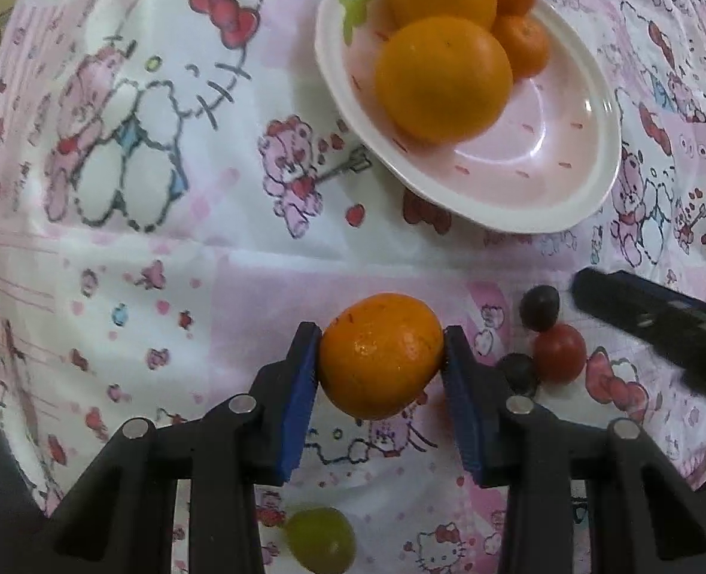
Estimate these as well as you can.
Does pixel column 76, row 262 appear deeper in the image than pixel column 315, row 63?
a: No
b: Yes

a: No

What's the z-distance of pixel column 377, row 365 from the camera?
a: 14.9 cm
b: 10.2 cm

b: 10.2 cm

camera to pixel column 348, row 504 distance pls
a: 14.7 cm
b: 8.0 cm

a: 14.7 cm

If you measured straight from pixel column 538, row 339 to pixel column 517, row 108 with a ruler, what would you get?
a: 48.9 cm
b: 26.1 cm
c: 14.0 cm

c: 14.0 cm

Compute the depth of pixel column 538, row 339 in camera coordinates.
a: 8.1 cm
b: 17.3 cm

b: 17.3 cm

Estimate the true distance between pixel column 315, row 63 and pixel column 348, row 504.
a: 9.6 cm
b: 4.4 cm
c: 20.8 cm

c: 20.8 cm

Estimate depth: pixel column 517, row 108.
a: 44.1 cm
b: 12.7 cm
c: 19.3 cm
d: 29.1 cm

c: 19.3 cm

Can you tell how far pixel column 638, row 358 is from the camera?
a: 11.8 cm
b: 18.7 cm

b: 18.7 cm

